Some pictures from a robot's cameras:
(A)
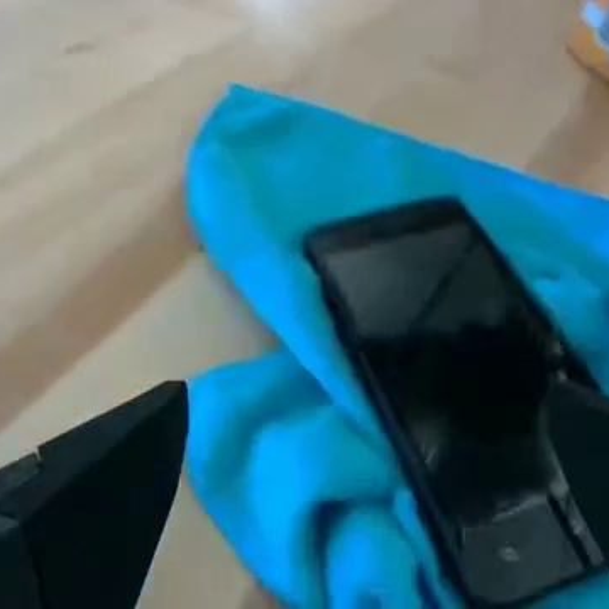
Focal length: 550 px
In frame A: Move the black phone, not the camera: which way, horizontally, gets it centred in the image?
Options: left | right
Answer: left
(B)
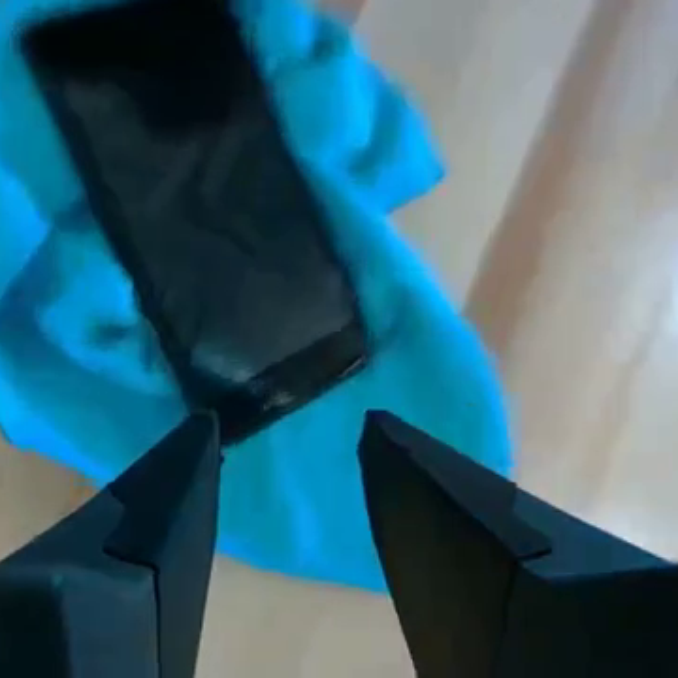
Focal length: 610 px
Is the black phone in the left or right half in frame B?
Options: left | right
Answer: left
